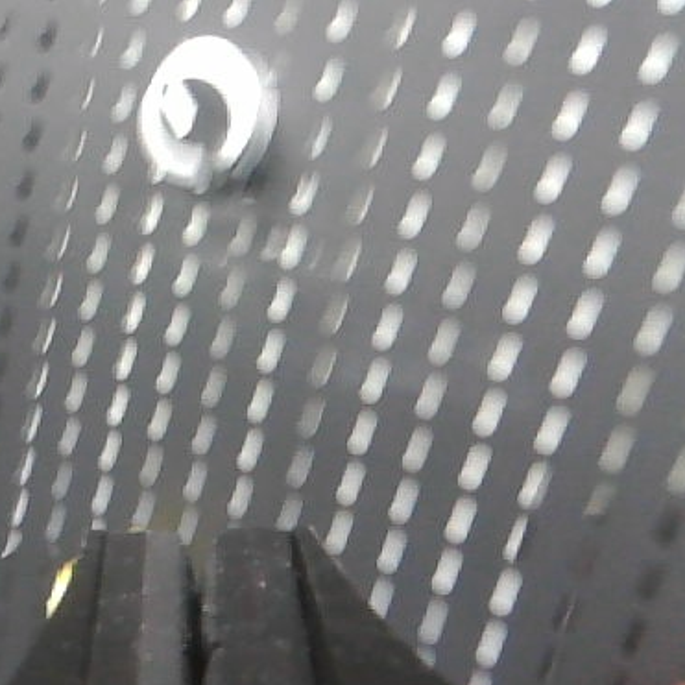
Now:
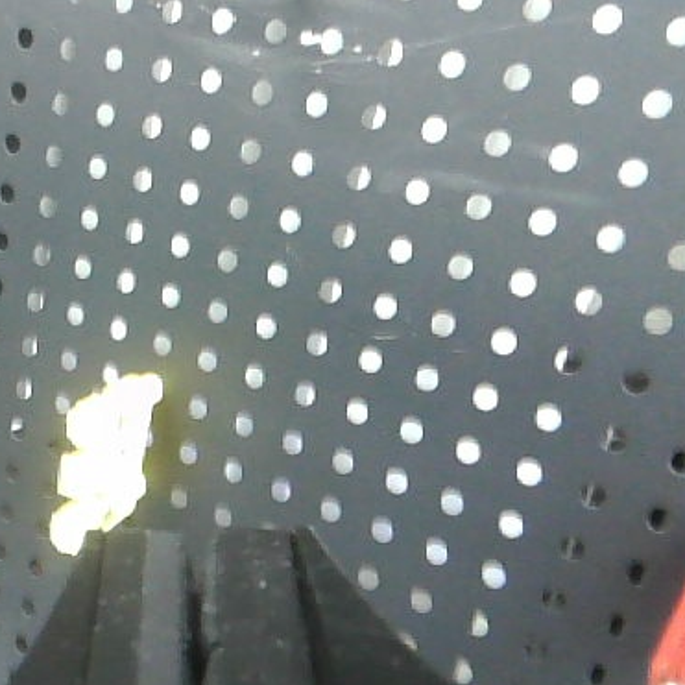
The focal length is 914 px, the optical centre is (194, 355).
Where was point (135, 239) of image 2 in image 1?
[116, 419]
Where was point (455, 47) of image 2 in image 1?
[398, 268]
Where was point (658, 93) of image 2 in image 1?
[577, 313]
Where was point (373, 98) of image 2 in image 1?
[329, 306]
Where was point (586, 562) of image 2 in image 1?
out of view
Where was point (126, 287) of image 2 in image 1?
[107, 462]
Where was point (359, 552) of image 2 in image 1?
out of view
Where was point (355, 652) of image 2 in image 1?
on the gripper
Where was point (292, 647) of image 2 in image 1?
on the gripper
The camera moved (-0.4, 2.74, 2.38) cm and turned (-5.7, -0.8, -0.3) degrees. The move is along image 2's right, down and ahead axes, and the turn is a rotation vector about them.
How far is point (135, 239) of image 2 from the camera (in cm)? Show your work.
In image 1: (116, 419)
Lens distortion: small
Without the rotation = (116, 419) rotated by (5.7, 0.8, 0.3) degrees = (129, 328)
Shift in y = 328 - 239 = 89 px
Pixels from centre = 328 - 355 = -27 px
Depth = (focal length * move down - pixels from centre * move ahead) / shift = (914 * 2.74 - (-27) * 2.38) / 89 = (2504.36 - (-64.26)) / 89 = 2568.62 / 89 = 28.9 cm
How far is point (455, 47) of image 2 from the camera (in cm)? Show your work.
In image 1: (398, 268)
Lens distortion: small
Without the rotation = (398, 268) rotated by (5.7, 0.8, 0.3) degrees = (415, 176)
Shift in y = 176 - 47 = 129 px
Pixels from centre = 176 - 355 = -179 px
Depth = (focal length * move down - pixels from centre * move ahead) / shift = (914 * 2.74 - (-179) * 2.38) / 129 = (2504.36 - (-426.02)) / 129 = 2930.38 / 129 = 22.7 cm
